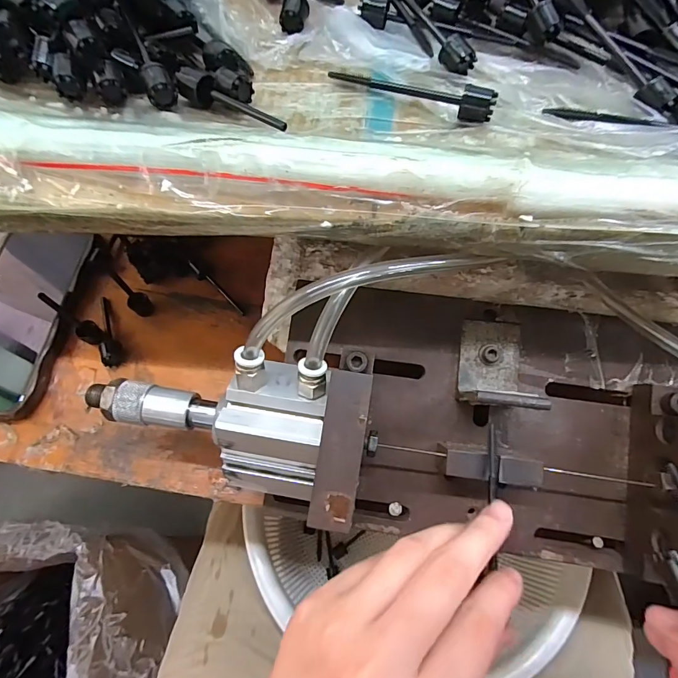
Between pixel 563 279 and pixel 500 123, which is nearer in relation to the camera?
pixel 500 123

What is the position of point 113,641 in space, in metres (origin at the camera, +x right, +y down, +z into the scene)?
(-0.255, 0.342, 0.462)

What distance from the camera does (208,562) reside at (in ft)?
1.46

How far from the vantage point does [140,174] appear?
7.35 inches

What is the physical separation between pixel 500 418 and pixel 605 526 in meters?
0.08

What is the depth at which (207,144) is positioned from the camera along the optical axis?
0.18 meters

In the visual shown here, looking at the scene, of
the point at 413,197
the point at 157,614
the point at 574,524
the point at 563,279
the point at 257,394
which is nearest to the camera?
the point at 413,197

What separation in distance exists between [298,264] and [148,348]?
13.8 centimetres

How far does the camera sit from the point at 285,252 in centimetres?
28.4

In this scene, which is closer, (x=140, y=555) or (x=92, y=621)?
(x=92, y=621)

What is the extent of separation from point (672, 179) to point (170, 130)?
0.22m

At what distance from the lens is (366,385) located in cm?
18.6

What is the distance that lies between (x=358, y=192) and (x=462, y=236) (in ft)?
0.16

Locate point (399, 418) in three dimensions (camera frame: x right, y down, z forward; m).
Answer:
(0.037, 0.049, 0.250)

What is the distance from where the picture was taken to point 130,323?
0.32m

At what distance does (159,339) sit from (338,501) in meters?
0.21

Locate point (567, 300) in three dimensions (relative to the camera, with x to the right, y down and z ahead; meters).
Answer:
(0.150, -0.026, 0.270)

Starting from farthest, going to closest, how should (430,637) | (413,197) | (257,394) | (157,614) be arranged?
(157,614)
(257,394)
(413,197)
(430,637)

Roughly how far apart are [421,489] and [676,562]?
4.76 inches

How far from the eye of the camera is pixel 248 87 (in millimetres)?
206

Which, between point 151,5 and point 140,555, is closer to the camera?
point 151,5

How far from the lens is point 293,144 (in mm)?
178

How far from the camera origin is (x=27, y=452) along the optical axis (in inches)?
11.10
